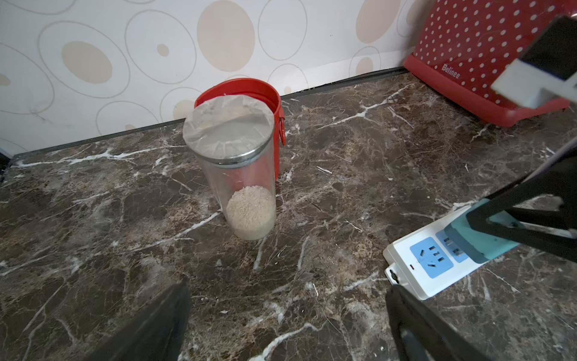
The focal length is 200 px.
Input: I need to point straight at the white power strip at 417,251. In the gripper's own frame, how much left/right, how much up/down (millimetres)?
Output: right: 148 millimetres / down: 81 millimetres
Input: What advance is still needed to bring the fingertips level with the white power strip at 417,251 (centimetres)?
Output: 10.6 centimetres
